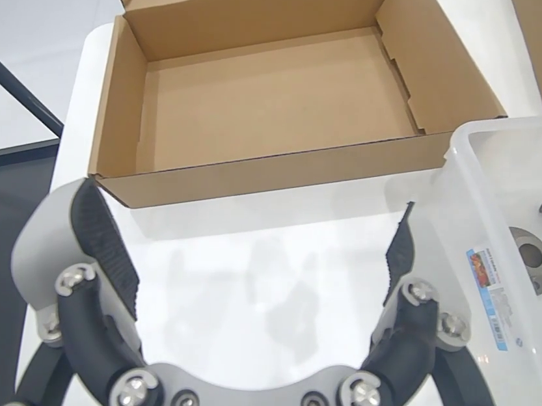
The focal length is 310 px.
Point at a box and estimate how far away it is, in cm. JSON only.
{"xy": [276, 51], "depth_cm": 36.8}
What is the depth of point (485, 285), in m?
0.181
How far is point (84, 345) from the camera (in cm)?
7.5
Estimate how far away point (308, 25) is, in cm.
36.0
